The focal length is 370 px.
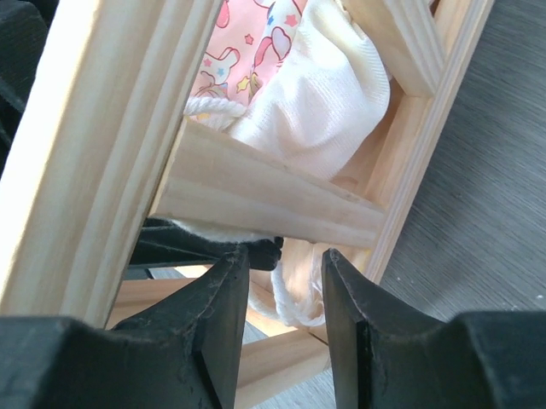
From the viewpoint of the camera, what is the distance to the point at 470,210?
29.0 cm

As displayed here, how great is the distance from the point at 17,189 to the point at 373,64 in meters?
0.133

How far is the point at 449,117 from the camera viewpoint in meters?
0.309

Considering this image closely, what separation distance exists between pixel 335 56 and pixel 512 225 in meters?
0.217

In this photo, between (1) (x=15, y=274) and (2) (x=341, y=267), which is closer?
(1) (x=15, y=274)

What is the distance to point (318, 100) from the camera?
0.147 metres

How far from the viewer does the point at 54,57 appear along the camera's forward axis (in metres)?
0.069

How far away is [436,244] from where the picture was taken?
301 millimetres

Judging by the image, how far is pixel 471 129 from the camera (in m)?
0.297

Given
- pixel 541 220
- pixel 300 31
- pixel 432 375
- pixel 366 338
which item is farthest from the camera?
pixel 541 220

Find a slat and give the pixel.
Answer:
[267,192]

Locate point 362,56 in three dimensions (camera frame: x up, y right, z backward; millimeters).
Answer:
(60, 36, -148)

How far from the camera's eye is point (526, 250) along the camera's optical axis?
264 mm

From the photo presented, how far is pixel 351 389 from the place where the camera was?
0.076 meters

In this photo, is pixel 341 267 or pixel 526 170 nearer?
pixel 341 267

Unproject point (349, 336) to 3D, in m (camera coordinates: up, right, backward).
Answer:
(-0.028, 0.016, -0.078)

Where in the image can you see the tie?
[281,298]

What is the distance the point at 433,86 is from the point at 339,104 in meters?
0.076
